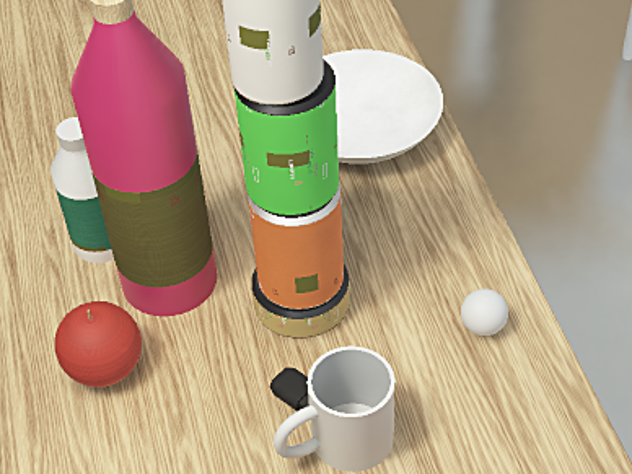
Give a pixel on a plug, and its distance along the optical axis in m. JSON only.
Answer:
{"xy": [292, 388], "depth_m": 0.952}

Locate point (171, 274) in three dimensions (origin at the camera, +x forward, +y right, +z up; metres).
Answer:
(0.994, -0.123, -0.032)

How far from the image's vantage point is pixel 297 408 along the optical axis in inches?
37.35

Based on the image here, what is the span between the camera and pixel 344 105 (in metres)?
1.210

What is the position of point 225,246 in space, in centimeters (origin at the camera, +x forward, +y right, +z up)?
(108.7, -8.4, -0.9)

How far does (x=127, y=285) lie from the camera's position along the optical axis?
102.0 centimetres

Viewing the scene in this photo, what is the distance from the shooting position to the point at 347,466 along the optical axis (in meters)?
0.910

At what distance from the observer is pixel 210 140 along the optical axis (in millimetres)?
1188

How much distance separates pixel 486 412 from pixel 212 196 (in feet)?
1.157

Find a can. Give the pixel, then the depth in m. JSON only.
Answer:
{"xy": [271, 4], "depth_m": 0.762}

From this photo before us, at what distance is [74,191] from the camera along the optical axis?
101.2 centimetres

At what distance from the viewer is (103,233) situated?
1.054 meters

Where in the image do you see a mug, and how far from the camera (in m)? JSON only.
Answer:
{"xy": [346, 391], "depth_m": 0.943}

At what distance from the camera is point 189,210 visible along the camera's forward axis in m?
0.959

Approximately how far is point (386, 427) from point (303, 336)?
14.1 cm

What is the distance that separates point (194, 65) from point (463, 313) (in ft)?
1.496
